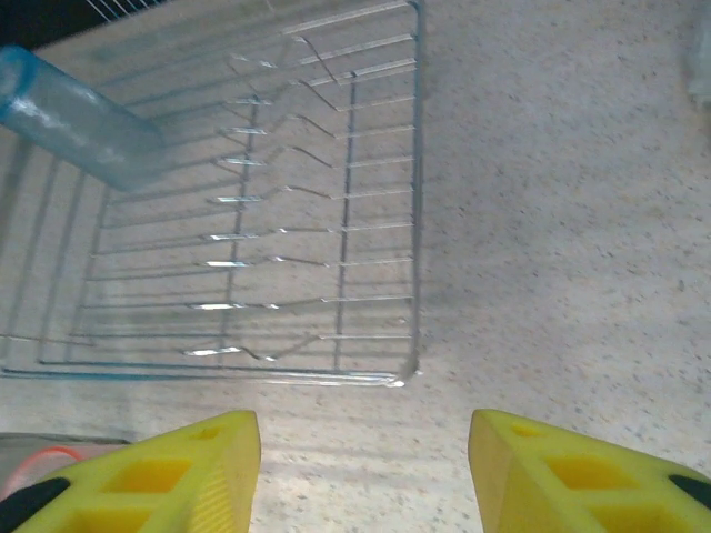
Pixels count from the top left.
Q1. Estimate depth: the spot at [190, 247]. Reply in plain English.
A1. Along the camera's viewing axis, the spot at [190, 247] is 45.5cm out.

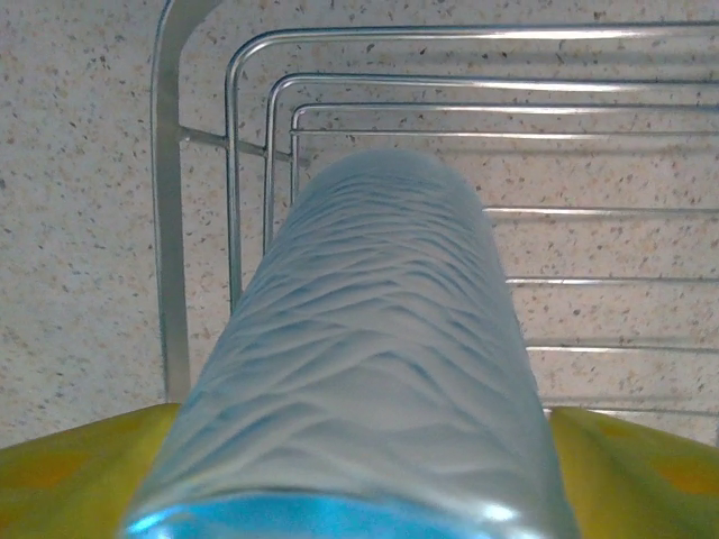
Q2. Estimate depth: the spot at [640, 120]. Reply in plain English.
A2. Along the camera's viewing axis, the spot at [640, 120] is 19.9cm out.

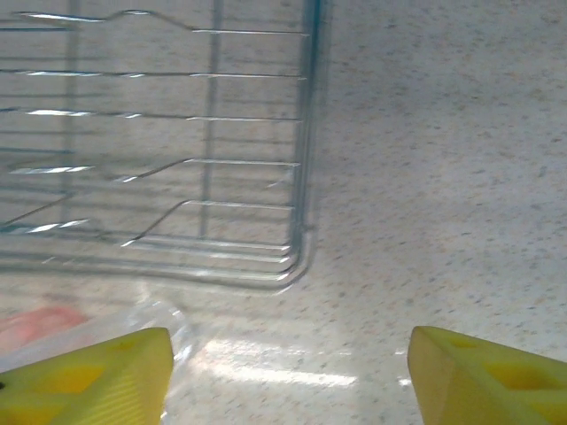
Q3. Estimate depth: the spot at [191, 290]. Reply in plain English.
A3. Along the camera's viewing axis, the spot at [191, 290] is 27.7cm out.

